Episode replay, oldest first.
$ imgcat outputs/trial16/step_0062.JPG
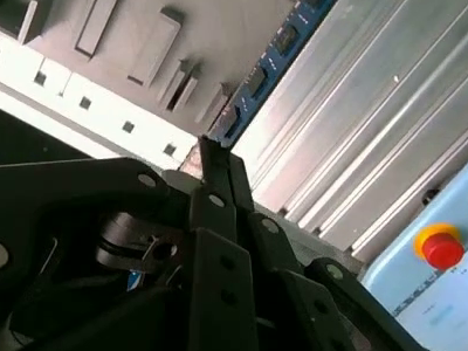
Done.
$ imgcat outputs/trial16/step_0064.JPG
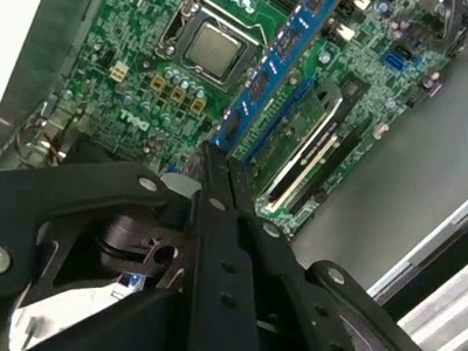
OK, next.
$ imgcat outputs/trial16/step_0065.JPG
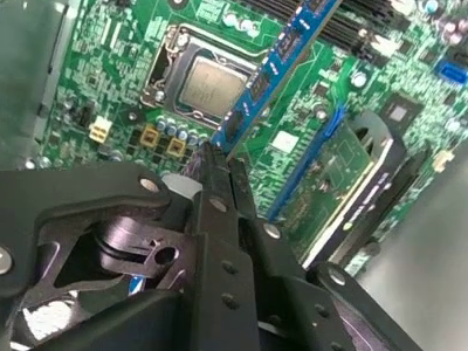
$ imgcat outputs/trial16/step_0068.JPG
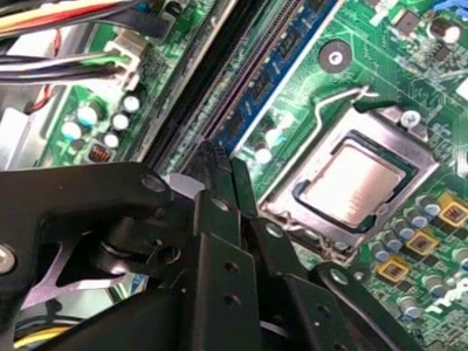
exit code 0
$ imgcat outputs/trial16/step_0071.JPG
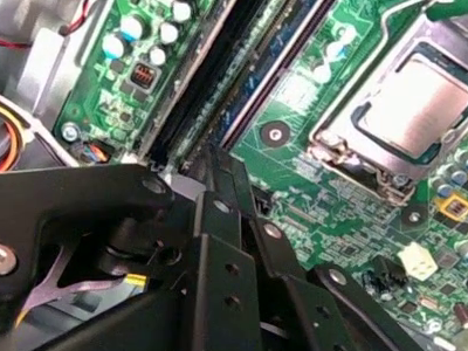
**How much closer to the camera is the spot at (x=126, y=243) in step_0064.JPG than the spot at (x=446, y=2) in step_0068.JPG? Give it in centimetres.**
4.7 cm.

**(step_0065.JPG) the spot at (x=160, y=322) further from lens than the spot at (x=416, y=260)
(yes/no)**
No.

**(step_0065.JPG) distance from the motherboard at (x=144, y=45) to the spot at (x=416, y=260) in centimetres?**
Roughly 21.5 cm.

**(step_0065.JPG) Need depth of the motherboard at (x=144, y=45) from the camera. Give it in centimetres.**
Roughly 27.0 cm.

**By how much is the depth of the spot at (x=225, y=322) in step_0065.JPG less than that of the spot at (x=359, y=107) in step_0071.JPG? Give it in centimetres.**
10.7 cm.

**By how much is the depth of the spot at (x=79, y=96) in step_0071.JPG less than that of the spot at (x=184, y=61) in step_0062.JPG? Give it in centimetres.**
16.5 cm.

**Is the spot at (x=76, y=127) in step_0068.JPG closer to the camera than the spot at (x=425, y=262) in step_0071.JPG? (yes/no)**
Yes.

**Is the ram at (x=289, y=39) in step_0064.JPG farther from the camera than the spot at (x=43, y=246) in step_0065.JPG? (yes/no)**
Yes.

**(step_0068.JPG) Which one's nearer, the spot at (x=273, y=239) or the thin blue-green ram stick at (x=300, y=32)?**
The spot at (x=273, y=239).

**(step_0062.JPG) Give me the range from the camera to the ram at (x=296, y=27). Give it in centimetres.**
Roughly 17.3 cm.

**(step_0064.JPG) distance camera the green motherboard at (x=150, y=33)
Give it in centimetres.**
Roughly 35.4 cm.

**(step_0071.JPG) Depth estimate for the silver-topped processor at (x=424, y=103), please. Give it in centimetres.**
Roughly 18.4 cm.

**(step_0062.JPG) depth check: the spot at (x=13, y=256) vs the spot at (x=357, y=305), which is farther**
The spot at (x=357, y=305).

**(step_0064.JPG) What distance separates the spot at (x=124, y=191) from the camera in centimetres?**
Roughly 10.7 cm.

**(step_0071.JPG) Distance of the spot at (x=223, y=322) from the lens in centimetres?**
Roughly 7.8 cm.

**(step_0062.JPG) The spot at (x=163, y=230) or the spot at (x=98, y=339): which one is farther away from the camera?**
The spot at (x=163, y=230).

